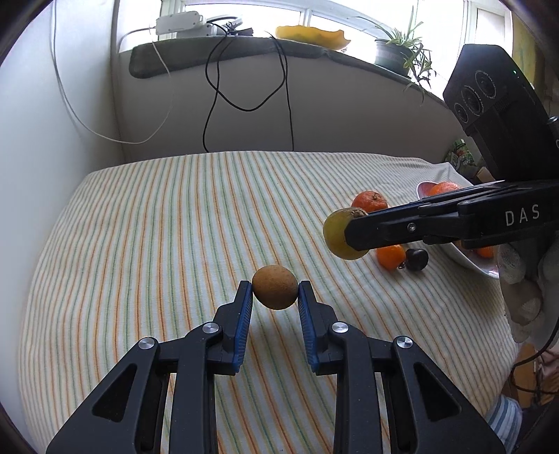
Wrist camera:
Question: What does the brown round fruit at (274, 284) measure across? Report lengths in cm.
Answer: approximately 2.7 cm

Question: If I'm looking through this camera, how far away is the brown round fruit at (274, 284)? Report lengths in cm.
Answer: approximately 11.4 cm

